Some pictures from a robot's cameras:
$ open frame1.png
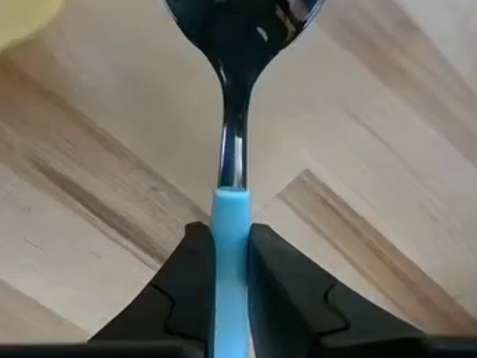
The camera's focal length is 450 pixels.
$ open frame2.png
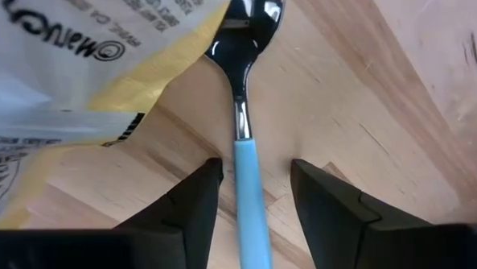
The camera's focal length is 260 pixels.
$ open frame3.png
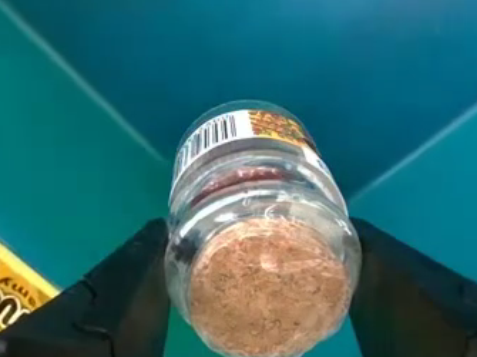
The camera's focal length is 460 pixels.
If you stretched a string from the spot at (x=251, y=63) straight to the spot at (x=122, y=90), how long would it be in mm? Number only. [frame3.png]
41

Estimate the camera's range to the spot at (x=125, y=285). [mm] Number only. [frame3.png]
72

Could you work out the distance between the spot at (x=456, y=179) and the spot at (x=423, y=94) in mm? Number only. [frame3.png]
28

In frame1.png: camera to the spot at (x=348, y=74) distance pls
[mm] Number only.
118

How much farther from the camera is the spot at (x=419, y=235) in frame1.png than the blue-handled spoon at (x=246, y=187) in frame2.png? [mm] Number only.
47

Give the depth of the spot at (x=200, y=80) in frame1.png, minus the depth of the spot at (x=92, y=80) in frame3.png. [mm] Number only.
-28

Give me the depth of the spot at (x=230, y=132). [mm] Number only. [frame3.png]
110

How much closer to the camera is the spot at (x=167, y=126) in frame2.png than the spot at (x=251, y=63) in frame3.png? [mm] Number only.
56

